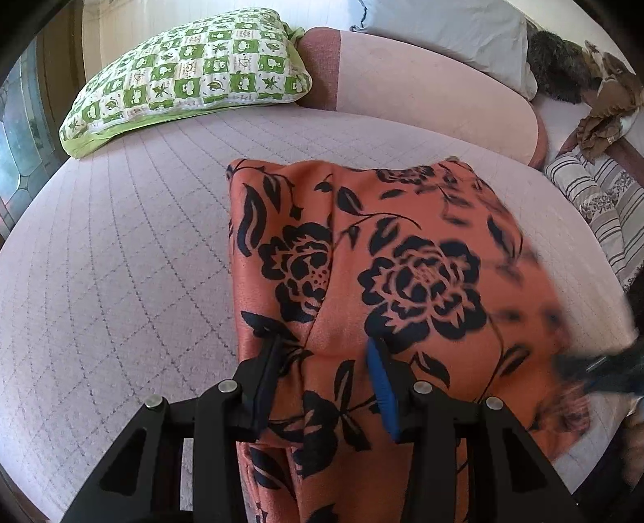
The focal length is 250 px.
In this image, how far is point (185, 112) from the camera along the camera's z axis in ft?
1.133

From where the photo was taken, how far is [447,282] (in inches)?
4.99

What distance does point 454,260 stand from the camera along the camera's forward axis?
0.135 m

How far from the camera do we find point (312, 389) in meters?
0.095

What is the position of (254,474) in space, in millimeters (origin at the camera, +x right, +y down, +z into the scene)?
(-30, 92, 78)

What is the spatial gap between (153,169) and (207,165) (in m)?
0.079

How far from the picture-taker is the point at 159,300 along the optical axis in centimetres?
14.6

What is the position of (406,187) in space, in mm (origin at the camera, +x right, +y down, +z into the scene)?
(64, -57, 178)

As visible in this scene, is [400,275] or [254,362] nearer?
[254,362]

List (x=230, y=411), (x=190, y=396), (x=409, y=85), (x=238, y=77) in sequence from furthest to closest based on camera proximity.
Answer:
(x=409, y=85) → (x=238, y=77) → (x=190, y=396) → (x=230, y=411)

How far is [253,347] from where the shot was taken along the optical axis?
10.5cm

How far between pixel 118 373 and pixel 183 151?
28.9 cm

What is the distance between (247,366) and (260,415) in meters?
0.023

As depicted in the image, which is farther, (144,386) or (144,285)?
(144,285)

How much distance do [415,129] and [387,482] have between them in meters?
0.563

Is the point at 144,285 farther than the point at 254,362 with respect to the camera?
Yes

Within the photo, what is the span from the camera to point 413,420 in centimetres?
6.4

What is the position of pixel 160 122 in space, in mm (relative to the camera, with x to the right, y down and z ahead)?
(-315, -278, 362)

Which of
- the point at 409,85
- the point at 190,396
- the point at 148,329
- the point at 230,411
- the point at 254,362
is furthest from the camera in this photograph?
the point at 409,85

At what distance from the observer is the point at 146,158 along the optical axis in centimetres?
27.3

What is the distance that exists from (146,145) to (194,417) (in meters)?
0.415

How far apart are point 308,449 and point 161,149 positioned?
39.5cm

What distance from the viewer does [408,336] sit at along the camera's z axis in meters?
0.114
